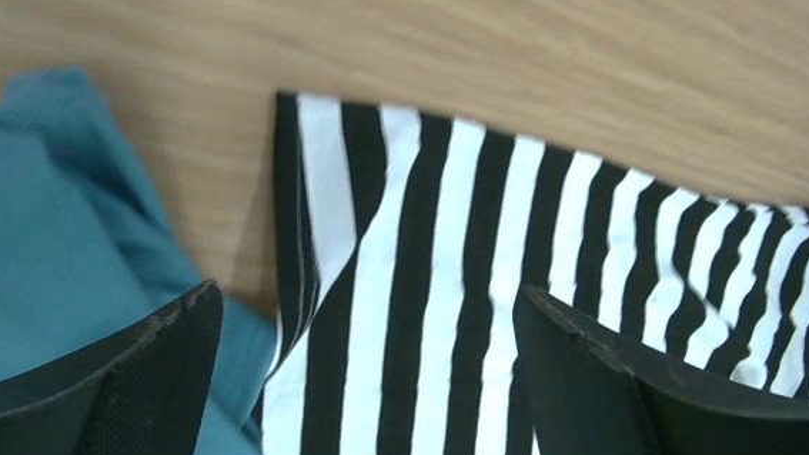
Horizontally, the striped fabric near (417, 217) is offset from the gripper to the right.
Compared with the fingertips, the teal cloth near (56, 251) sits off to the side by 0.104 m left.
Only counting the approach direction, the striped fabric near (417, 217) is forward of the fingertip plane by 0.096 m.
